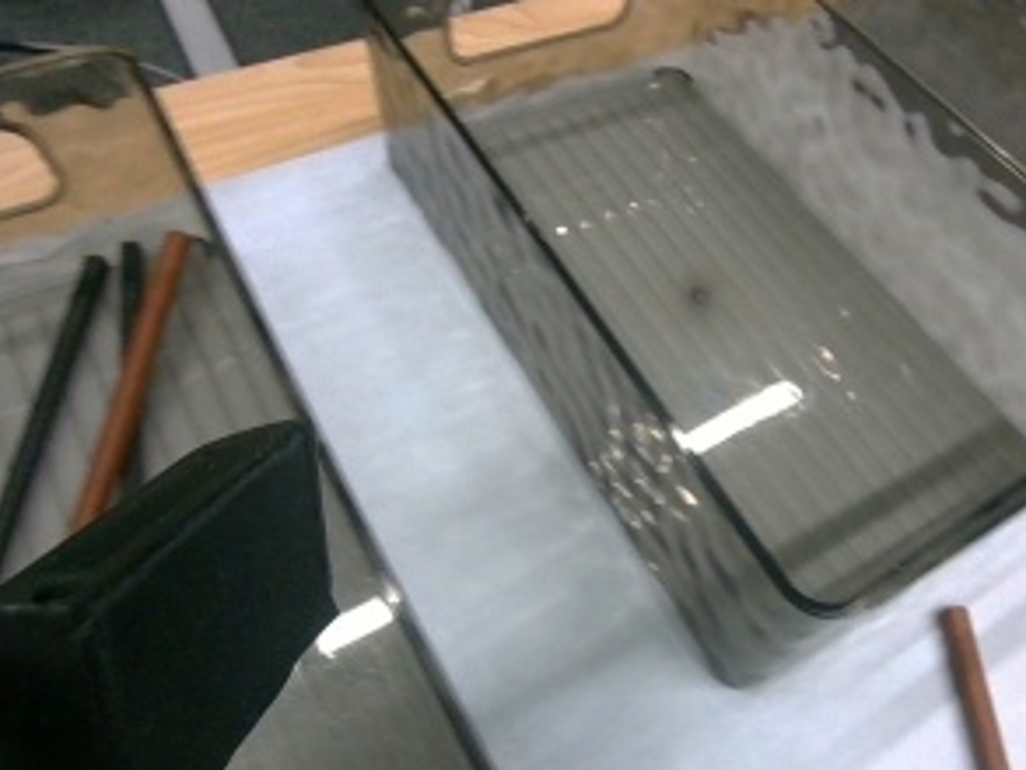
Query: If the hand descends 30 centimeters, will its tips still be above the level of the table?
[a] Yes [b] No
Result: [b] No
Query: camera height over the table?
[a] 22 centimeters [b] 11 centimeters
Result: [a] 22 centimeters
